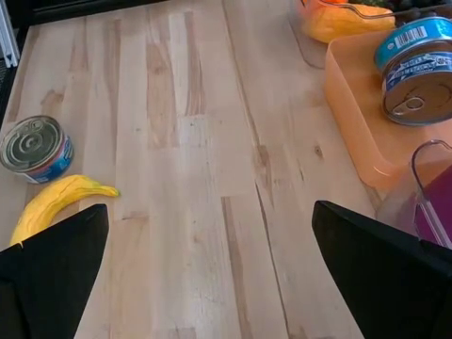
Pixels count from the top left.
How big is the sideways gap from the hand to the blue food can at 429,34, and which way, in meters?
right by 0.257 m
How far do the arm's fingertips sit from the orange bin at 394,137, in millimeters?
363 mm
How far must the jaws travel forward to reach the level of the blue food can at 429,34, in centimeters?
27.2 cm
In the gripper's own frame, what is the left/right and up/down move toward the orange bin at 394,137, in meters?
right by 0.242 m, down by 0.041 m
